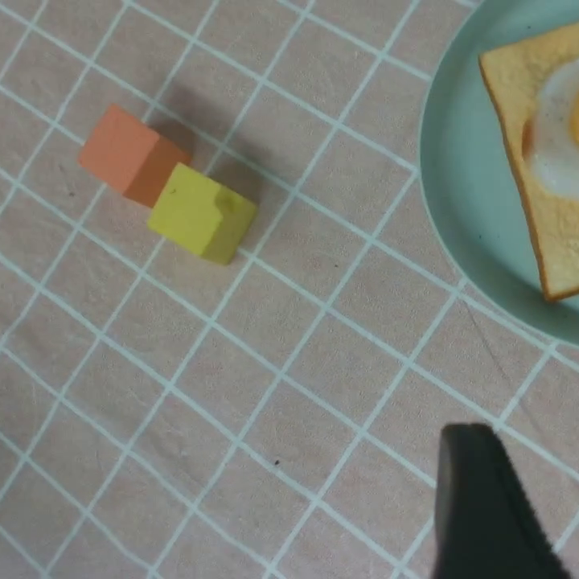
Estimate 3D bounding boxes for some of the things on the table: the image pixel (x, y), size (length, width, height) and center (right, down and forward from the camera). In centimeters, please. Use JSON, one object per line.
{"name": "yellow cube", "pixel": [194, 211], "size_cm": [3.8, 3.4, 3.6], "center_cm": [-4.0, -3.5, 36.3]}
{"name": "orange cube", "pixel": [121, 151], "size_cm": [4.3, 3.5, 3.6], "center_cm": [-7.6, -6.5, 37.7]}

